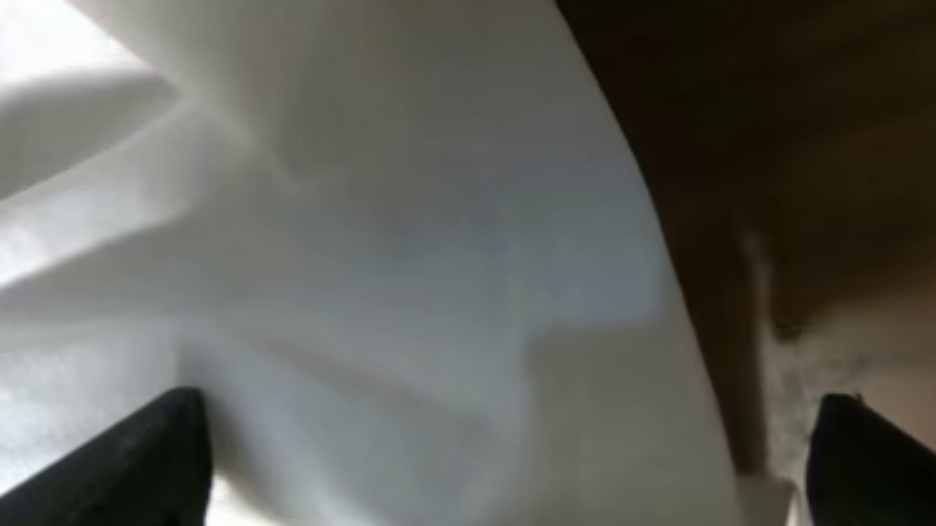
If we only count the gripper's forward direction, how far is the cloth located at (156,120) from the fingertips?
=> Approx. 0.021 meters.
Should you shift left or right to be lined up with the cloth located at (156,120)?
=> Left.
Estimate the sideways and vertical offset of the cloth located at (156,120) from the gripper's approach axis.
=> Left 0.043 meters, then up 0.033 meters.
